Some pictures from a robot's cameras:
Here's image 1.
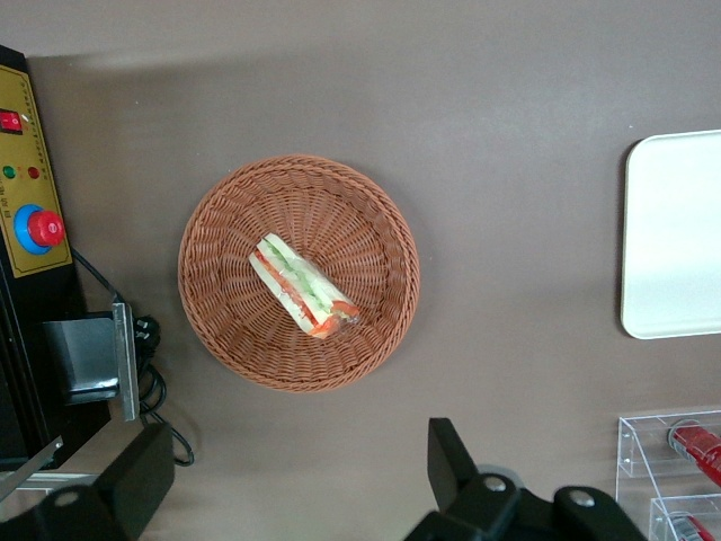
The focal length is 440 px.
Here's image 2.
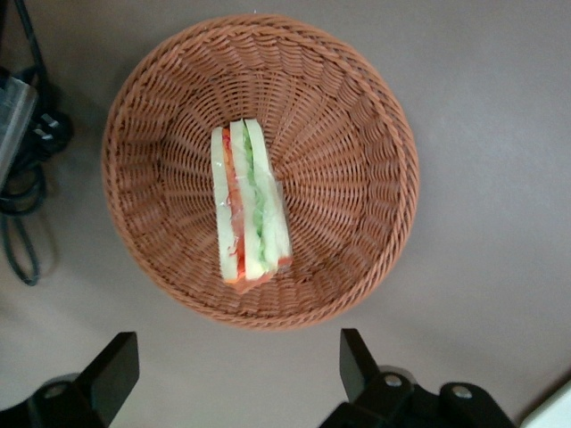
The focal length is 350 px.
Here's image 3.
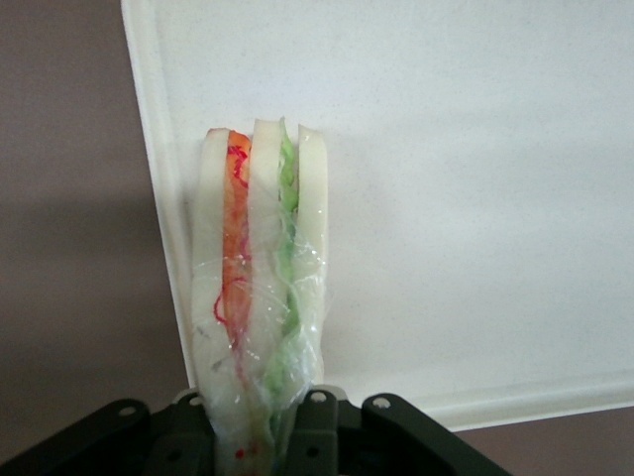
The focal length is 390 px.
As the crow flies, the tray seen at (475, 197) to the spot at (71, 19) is 21.8 centimeters.
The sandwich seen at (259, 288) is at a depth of 12.4 centimeters.
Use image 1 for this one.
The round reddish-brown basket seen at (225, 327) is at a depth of 57.1 centimeters.
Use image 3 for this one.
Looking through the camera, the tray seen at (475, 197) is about 21.4 centimeters away.
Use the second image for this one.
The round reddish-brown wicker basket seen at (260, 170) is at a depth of 30.1 centimeters.
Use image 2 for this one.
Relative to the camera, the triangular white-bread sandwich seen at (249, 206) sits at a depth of 28.4 centimeters.
